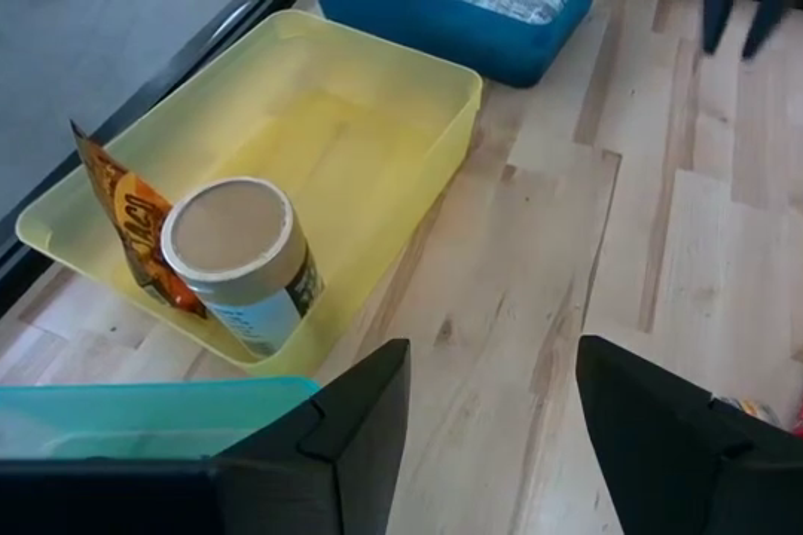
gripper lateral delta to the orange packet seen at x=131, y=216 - 18.1 centimeters to the left
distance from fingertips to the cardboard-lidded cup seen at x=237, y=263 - 14.4 centimeters
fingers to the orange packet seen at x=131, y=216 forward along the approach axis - 15.1 centimeters
